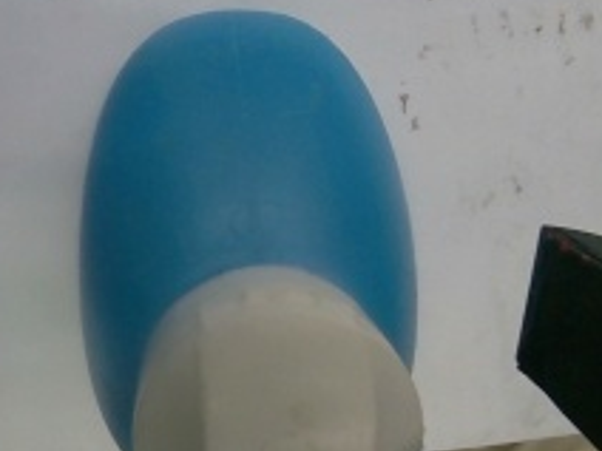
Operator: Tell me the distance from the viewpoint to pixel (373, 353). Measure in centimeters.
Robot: 7.4
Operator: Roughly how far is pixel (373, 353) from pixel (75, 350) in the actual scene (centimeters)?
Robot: 23.1
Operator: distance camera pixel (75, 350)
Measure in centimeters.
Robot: 27.2
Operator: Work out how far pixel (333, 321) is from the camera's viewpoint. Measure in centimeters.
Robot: 7.6
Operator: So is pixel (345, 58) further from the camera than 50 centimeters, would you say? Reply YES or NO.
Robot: NO
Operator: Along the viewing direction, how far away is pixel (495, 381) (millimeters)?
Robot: 316
